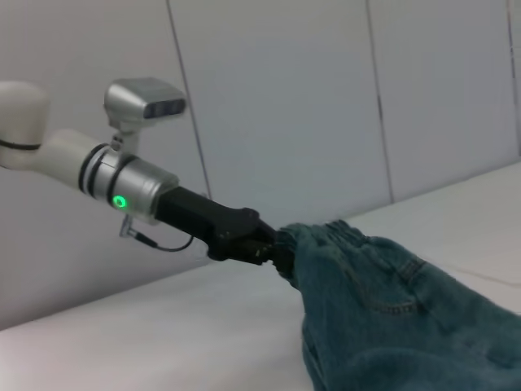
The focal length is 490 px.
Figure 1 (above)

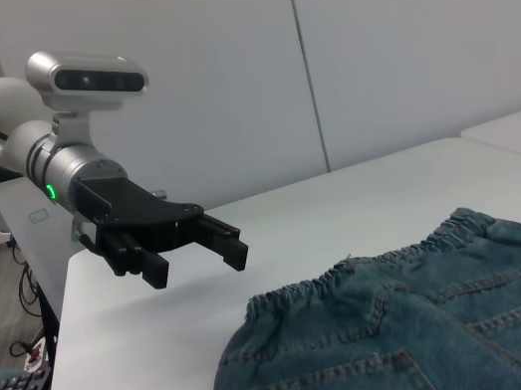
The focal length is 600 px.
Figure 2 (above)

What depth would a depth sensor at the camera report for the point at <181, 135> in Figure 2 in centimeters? 83.2
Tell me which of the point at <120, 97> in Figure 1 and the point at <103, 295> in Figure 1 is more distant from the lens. point at <103, 295> in Figure 1
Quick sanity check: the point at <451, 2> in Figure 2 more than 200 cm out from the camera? nope
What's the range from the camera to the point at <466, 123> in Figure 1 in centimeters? 107.0
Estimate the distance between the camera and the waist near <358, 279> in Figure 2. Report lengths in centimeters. 51.5
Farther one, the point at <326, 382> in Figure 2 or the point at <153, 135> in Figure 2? point at <153, 135> in Figure 2
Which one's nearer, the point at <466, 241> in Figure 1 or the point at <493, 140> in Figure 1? point at <466, 241> in Figure 1
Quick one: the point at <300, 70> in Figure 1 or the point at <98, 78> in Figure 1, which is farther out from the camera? point at <300, 70> in Figure 1
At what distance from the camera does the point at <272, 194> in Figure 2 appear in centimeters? 86.5
